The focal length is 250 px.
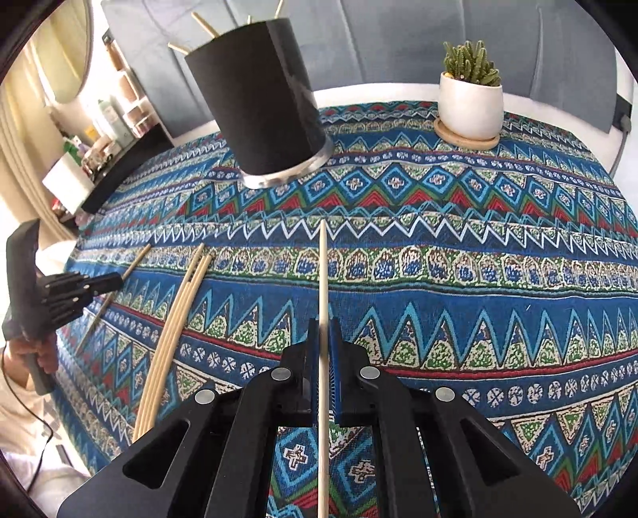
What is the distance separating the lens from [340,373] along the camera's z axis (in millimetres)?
83

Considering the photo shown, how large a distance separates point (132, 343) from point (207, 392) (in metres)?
0.177

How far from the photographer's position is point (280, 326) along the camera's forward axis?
15.0cm

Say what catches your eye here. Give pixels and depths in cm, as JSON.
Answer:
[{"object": "small cactus", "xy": [471, 103], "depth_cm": 16.8}, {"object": "black cylindrical holder", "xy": [259, 107], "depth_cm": 17.9}]

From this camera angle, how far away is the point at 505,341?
106 millimetres

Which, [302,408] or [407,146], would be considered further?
[407,146]

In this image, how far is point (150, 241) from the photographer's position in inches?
9.99

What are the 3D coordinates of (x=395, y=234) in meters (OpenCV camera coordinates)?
(0.054, -0.021, 0.166)

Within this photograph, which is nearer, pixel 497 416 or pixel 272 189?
pixel 497 416

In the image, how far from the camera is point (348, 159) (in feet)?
0.772

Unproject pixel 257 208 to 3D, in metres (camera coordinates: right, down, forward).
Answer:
(-0.058, -0.054, 0.226)

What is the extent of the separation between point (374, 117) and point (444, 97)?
11.1 cm

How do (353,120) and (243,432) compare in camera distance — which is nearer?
(243,432)

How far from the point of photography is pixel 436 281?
5.50 inches

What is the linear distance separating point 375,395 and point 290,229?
14.9 cm

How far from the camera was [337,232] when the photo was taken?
181 mm

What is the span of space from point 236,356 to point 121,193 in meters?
0.580

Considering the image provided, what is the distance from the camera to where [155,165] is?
0.449 metres
